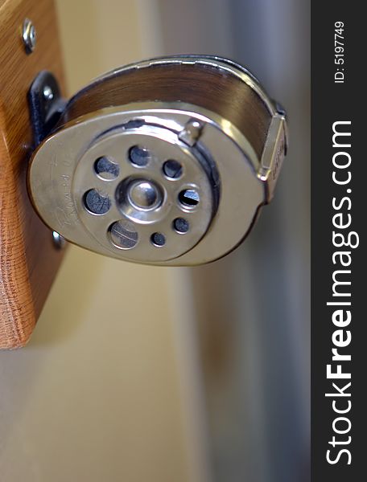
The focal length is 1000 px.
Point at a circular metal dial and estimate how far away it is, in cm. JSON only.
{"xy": [144, 193], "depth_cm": 35.3}
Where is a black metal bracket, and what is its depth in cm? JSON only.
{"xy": [44, 105], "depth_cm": 39.5}
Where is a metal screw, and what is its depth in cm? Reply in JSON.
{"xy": [29, 36], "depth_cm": 39.1}
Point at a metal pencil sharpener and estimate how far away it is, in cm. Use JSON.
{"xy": [158, 160], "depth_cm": 34.5}
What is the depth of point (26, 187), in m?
0.379
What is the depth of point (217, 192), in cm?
35.0
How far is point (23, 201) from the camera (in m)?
0.378
